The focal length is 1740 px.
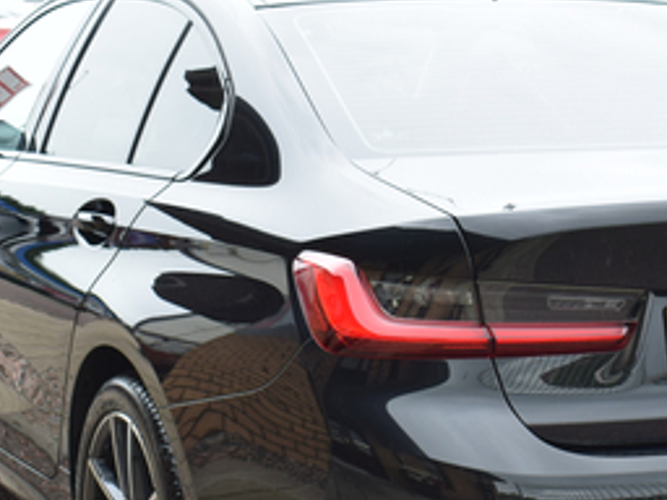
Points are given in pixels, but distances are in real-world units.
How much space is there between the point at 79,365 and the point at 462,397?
1.16 metres

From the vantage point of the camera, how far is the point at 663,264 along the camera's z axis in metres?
2.82

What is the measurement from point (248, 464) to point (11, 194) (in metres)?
1.44

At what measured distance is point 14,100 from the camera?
4.67m

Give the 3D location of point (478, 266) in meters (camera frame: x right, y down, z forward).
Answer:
(0.23, 0.03, 2.77)

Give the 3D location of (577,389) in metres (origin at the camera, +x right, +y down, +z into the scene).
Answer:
(0.39, 0.22, 2.78)

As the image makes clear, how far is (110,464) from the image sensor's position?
11.7 feet

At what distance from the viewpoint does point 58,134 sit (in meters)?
4.25

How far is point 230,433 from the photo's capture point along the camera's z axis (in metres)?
3.06

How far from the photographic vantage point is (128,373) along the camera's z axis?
3.48m

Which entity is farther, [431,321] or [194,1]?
[194,1]

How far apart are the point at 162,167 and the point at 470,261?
104cm

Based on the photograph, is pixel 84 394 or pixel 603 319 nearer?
pixel 603 319

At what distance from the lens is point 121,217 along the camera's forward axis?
3596 millimetres

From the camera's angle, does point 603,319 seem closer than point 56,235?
Yes

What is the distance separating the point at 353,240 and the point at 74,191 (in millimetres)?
1181

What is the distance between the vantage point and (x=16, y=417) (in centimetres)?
411

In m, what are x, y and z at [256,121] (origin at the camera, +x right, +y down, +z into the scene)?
(-0.15, -0.24, 3.35)

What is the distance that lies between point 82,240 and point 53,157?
524 mm

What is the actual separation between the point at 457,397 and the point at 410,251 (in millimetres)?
248

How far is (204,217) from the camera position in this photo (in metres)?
3.29
